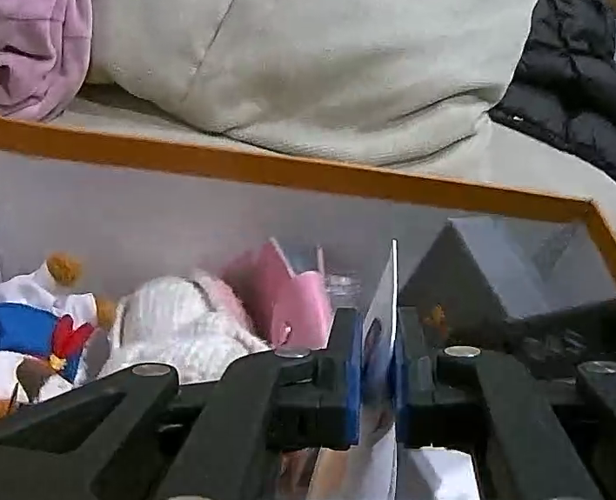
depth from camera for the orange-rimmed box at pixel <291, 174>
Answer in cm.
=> 27.9 centimetres
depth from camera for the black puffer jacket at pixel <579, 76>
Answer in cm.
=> 60.1 centimetres
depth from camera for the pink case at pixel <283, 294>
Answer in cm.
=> 27.5 centimetres
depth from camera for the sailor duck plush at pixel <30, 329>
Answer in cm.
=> 25.3 centimetres
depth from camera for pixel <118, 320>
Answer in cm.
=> 28.9 centimetres
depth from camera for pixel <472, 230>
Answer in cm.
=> 26.1 centimetres
